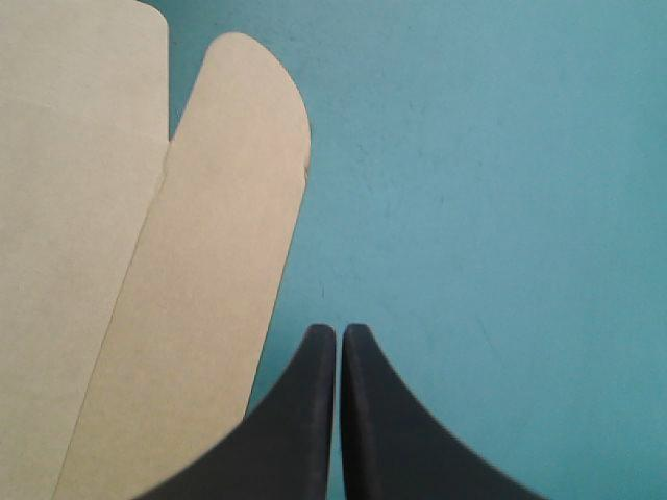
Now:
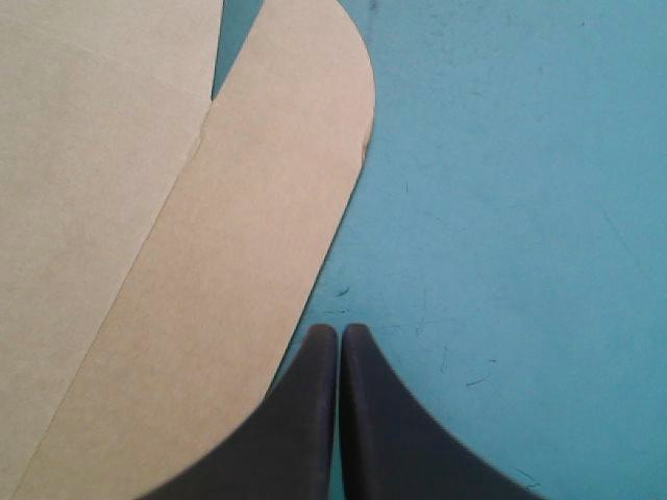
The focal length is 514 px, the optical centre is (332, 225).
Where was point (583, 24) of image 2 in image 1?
[479, 164]
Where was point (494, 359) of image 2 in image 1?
hidden
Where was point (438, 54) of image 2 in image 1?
[359, 179]
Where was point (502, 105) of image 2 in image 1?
[408, 229]
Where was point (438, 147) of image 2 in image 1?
[352, 261]
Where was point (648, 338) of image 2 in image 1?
[504, 435]
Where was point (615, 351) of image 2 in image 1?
[477, 445]
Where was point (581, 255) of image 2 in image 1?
[458, 363]
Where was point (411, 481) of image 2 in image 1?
on the gripper
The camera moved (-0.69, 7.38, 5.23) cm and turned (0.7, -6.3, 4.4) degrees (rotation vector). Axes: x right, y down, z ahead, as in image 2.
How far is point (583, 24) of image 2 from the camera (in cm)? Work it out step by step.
Match in image 1: (479, 164)
Lens distortion: small
Corrected for the turn = (479, 164) rotated by (-0.7, 6.3, -4.4) degrees = (537, 154)
Parallax in y = 154 − 24 = 130 px
Pixels from centre = 154 − 225 = -71 px
Depth = (focal length × move down − pixels from centre × move ahead) / parallax = (514 × 7.38 − (-71) × 5.23) / 130 = (3793.32 − (-371.33)) / 130 = 4164.65 / 130 = 32.0 cm
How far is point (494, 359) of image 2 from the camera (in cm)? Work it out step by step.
Match in image 1: hidden, so can't triangulate
Estimated depth ≈ 27.9 cm
